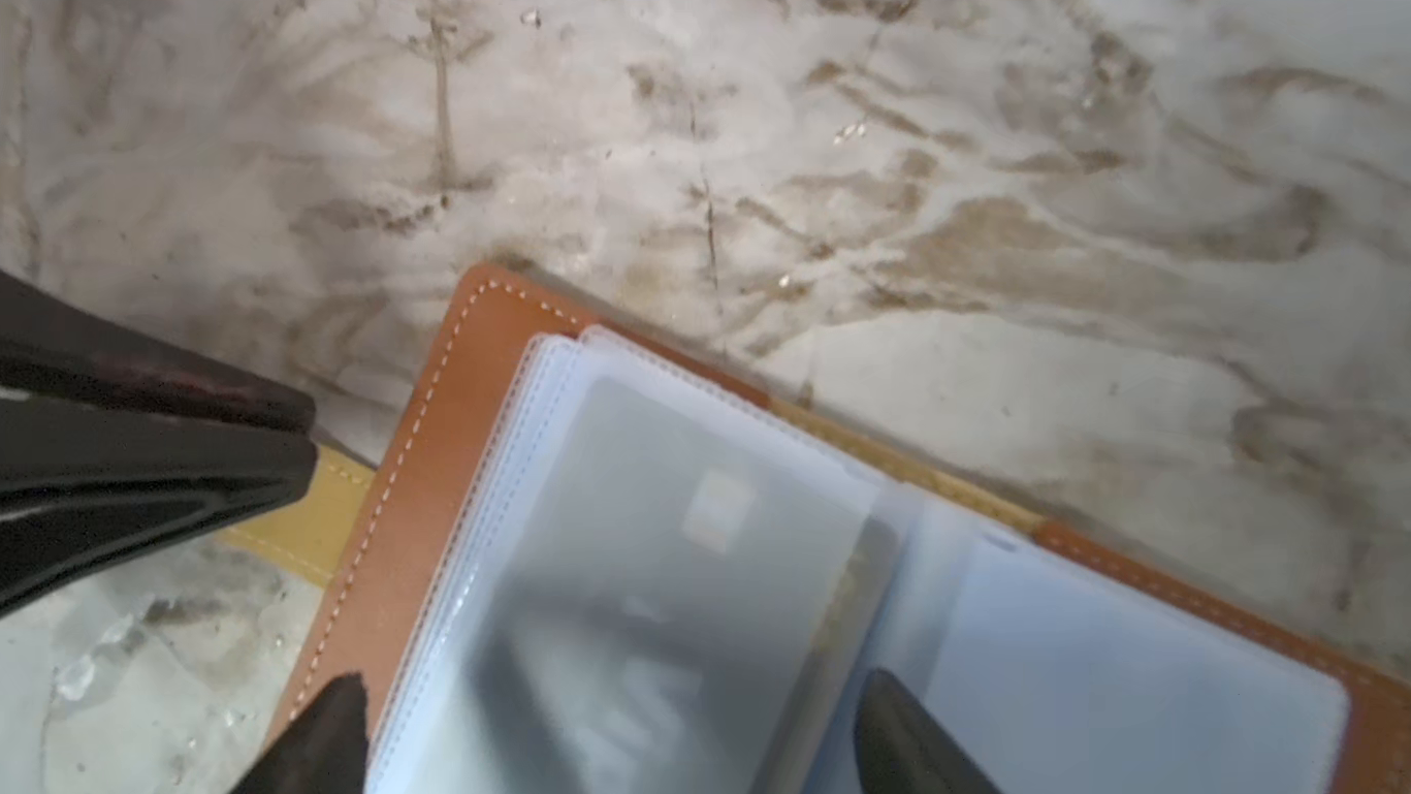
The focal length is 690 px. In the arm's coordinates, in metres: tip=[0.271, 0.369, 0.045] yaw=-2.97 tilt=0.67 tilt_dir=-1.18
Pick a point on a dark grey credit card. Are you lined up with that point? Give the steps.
Dark grey credit card: pixel (633, 615)
Where the gripper would land if lowered vertically: (622, 675)
Gap right in the picture ≈ 0.001 m
Gap up in the picture ≈ 0.008 m
Picture right, in the arm's axes = (cos(yaw), sin(yaw)) = (cos(-2.97), sin(-2.97)) = (-0.985, -0.171)
Picture up, in the arm's axes = (-sin(yaw), cos(yaw)) = (0.171, -0.985)
Move = gap right × picture right + gap up × picture up = 0.001 × (-0.985, -0.171) + 0.008 × (0.171, -0.985) = (0.000, -0.008) m
Goal = tip + move = (0.271, 0.369) + (0.000, -0.008) = (0.271, 0.361) m
Length of the move = √(0.000² + (-0.008)²) = 0.008 m
Lined up (within 0.02 m)? 0.008 < 0.02, so yes
